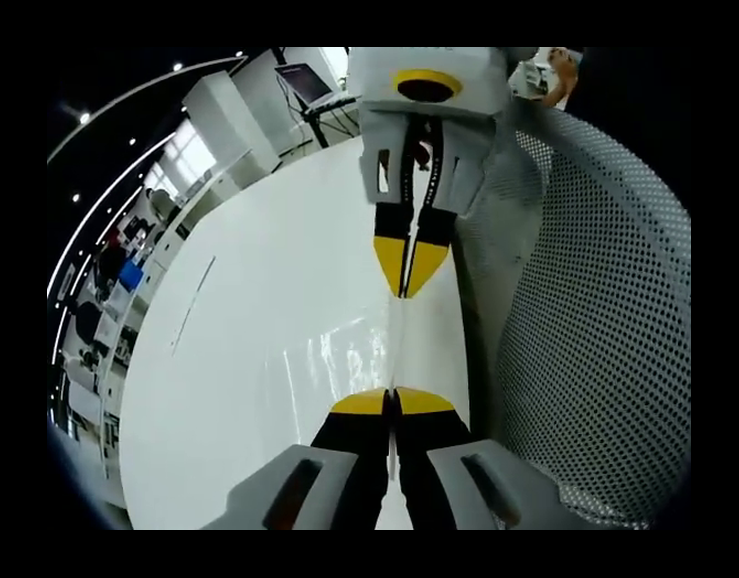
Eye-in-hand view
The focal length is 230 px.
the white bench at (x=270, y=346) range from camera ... 0.282 m
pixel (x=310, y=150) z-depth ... 3.892 m
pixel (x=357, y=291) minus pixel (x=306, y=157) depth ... -0.452 m
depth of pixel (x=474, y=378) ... 0.183 m
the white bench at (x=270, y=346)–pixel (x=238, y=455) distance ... 0.160 m
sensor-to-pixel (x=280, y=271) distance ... 0.364 m
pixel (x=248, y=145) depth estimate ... 3.383 m
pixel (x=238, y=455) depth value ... 0.203 m
